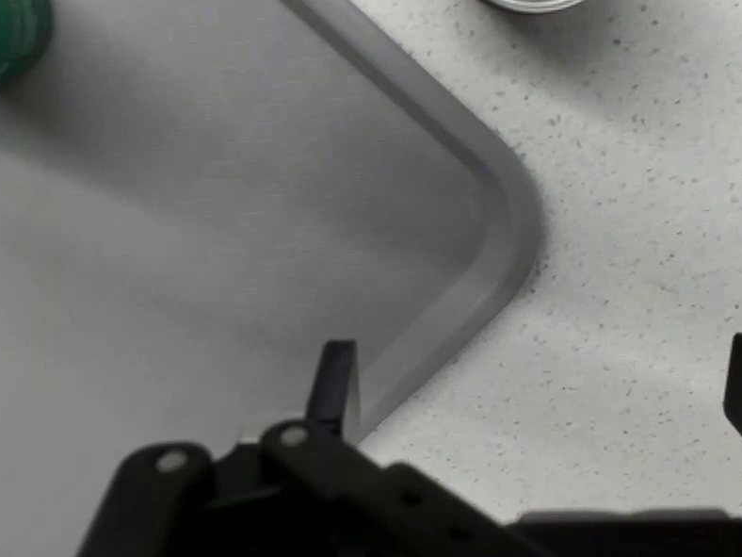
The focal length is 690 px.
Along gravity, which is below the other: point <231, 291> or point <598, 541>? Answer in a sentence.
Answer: Point <231, 291> is lower.
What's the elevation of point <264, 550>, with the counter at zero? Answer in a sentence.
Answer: It's 8.8 inches up.
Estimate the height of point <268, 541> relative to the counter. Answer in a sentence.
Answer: It's 8.7 inches up.
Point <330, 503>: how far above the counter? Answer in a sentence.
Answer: It's 9.1 inches up.
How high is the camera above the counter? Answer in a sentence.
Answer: It's 11.9 inches up.
